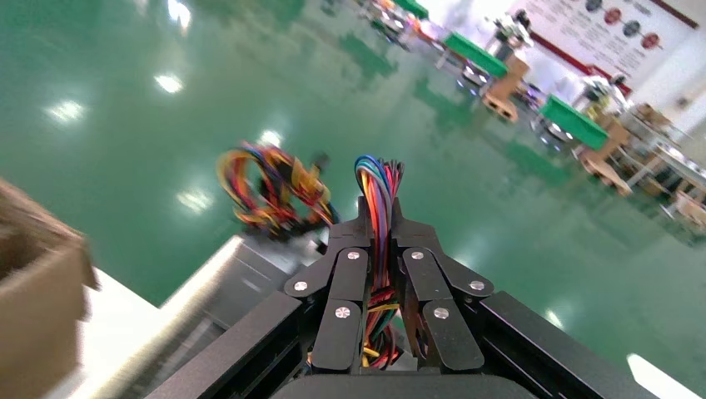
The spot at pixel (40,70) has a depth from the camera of 175 cm.
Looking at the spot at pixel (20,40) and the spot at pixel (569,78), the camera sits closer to the spot at pixel (20,40).
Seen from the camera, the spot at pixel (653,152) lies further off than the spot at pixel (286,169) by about 512 cm.
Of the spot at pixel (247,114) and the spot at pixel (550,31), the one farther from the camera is the spot at pixel (550,31).
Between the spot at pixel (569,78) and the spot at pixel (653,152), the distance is 173 cm.
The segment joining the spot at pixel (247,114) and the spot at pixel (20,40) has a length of 115 cm.
